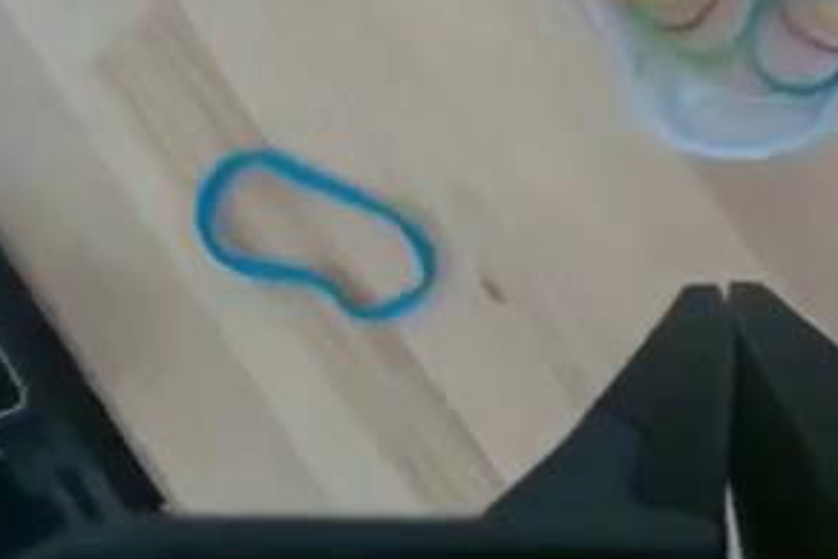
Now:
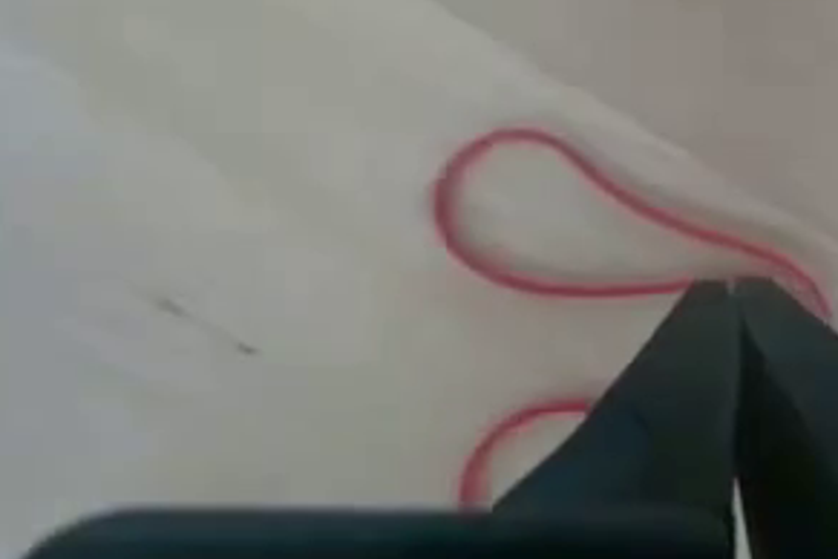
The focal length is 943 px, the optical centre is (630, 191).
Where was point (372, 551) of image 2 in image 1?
on the gripper
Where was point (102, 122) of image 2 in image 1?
out of view
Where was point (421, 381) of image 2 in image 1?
out of view
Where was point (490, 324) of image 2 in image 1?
out of view
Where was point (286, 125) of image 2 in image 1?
out of view
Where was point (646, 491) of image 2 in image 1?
on the gripper
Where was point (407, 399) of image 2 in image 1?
out of view
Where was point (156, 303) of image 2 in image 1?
out of view
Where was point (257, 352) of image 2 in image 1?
out of view
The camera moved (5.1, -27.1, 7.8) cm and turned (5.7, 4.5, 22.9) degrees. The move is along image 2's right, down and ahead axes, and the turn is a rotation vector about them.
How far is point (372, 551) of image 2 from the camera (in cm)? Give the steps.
In image 1: it moves with the camera, so can't triangulate
Depth by eye ≈ 3.4 cm
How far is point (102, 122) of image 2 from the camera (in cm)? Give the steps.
In image 1: out of view, so can't triangulate
Depth by eye ≈ 17.3 cm
